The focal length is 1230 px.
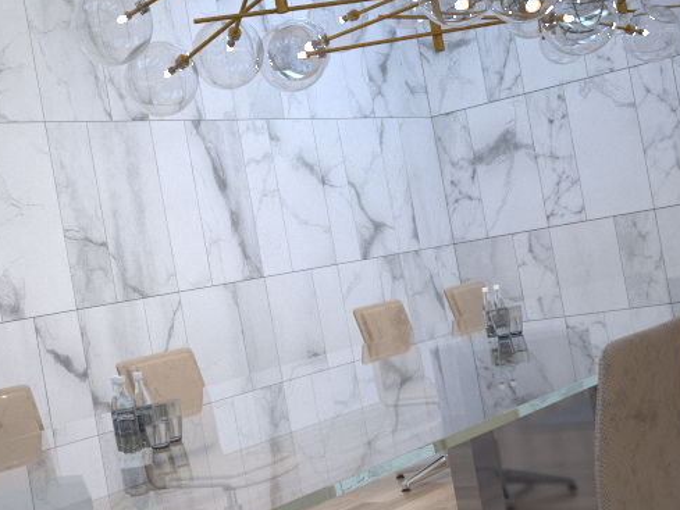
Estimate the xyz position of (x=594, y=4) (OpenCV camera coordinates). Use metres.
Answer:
(0.93, -0.92, 4.63)

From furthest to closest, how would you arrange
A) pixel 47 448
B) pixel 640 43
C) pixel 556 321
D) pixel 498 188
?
pixel 498 188, pixel 640 43, pixel 556 321, pixel 47 448

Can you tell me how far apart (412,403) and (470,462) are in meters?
1.67

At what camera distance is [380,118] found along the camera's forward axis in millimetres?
11317

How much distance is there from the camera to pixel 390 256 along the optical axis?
36.4ft

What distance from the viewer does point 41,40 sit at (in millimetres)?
8038

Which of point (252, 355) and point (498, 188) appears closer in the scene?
point (252, 355)

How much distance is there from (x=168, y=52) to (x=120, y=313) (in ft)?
13.2

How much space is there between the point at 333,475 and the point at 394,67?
9.44 meters

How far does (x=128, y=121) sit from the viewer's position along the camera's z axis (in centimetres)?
861

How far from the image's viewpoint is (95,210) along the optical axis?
8.22 metres

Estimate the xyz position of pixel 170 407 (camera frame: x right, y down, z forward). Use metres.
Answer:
(-0.48, 0.43, 3.43)

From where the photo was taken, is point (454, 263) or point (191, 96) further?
point (454, 263)

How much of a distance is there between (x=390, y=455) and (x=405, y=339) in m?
3.39

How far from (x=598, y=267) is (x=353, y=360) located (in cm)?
640

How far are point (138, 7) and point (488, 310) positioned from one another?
1.98 m

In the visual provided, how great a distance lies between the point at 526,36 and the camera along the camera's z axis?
538 cm

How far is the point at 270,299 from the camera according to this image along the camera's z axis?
9.62 metres

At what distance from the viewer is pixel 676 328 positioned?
2.89 meters

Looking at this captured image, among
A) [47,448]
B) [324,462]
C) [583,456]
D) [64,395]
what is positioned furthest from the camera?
[64,395]

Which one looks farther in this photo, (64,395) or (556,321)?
(64,395)

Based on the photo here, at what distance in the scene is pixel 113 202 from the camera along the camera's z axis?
27.5 ft

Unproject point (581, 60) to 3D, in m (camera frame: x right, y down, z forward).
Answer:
(2.14, -1.73, 11.17)
